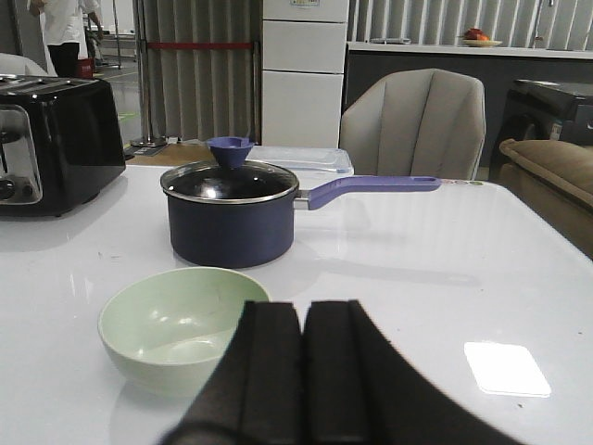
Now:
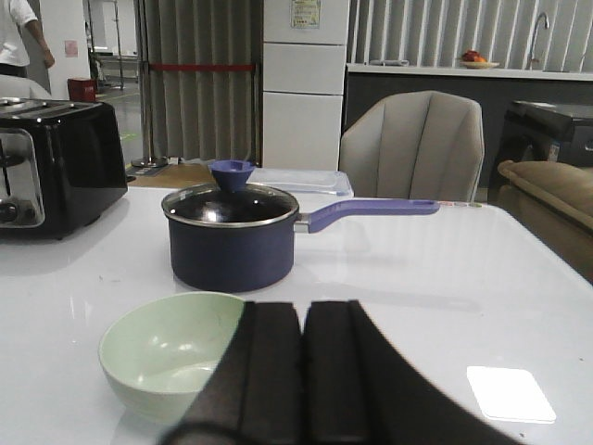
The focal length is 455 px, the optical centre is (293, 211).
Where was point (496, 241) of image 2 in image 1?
[496, 218]
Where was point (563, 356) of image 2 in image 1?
[562, 330]
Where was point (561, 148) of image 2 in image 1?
[563, 127]
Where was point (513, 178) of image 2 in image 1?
[515, 157]
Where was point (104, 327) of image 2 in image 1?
[104, 302]
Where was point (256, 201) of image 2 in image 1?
[255, 178]
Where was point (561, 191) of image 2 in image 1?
[563, 170]
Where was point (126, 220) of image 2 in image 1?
[125, 197]
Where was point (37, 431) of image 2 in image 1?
[38, 403]
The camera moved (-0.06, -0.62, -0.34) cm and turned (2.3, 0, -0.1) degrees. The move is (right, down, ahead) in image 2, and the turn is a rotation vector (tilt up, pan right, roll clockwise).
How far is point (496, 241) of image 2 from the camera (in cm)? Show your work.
Match in image 1: (496, 218)
Lens distortion: small
With the camera's turn undone = (496, 218) rotated by (-2.3, 0, 0.1) degrees = (496, 237)
Shift in y = 237 − 241 = -4 px, too small to triangulate
Depth ≈ 73.4 cm
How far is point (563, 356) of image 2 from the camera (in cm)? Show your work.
Match in image 1: (562, 330)
Lens distortion: small
With the camera's turn undone = (562, 330) rotated by (-2.3, 0, 0.1) degrees = (565, 350)
Shift in y = 350 − 356 = -6 px, too small to triangulate
Depth ≈ 45.4 cm
